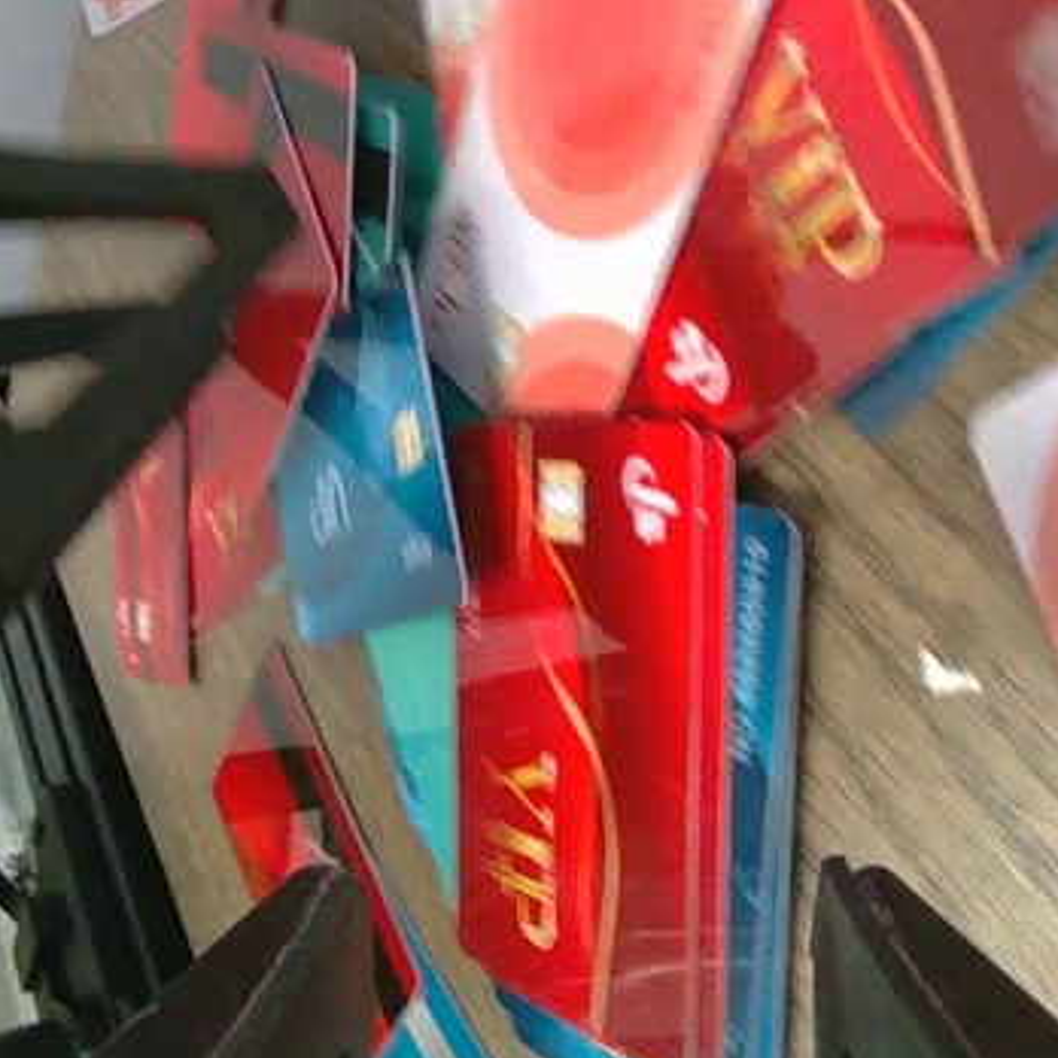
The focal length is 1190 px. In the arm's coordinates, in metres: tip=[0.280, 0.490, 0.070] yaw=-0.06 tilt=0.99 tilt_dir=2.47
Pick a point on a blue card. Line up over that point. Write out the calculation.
Blue card: at (767, 691)
Where the gripper would land: (955, 850)
Error right in the picture ≈ -0.023 m
Error up in the picture ≈ 0.016 m
Picture right, in the arm's axes = (cos(yaw), sin(yaw)) = (cos(-0.06), sin(-0.06)) = (0.998, -0.060)
Picture up, in the arm's axes = (-sin(yaw), cos(yaw)) = (0.060, 0.998)
Move = error right * picture right + error up * picture up = -0.023 * (0.998, -0.060) + 0.016 * (0.060, 0.998) = (-0.022, 0.017) m
Target = tip + move = (0.280, 0.490) + (-0.022, 0.017) = (0.258, 0.507) m
Distance to move = sqrt((-0.022)^2 + 0.017^2) = 0.028 m
Lined up to begin with (within 0.02 m)? 0.028 >= 0.02, so no
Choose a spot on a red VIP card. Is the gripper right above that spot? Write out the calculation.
Red VIP card: at (594, 782)
Where the gripper would land: (955, 850)
Error right in the picture ≈ -0.055 m
Error up in the picture ≈ 0.000 m
Picture right, in the arm's axes = (cos(yaw), sin(yaw)) = (cos(-0.06), sin(-0.06)) = (0.998, -0.060)
Picture up, in the arm's axes = (-sin(yaw), cos(yaw)) = (0.060, 0.998)
Move = error right * picture right + error up * picture up = -0.055 * (0.998, -0.060) + 0.000 * (0.060, 0.998) = (-0.055, 0.003) m
Target = tip + move = (0.280, 0.490) + (-0.055, 0.003) = (0.225, 0.493) m
Distance to move = sqrt((-0.055)^2 + 0.003^2) = 0.055 m
Lined up (within 0.02 m)? 0.055 >= 0.02, so no
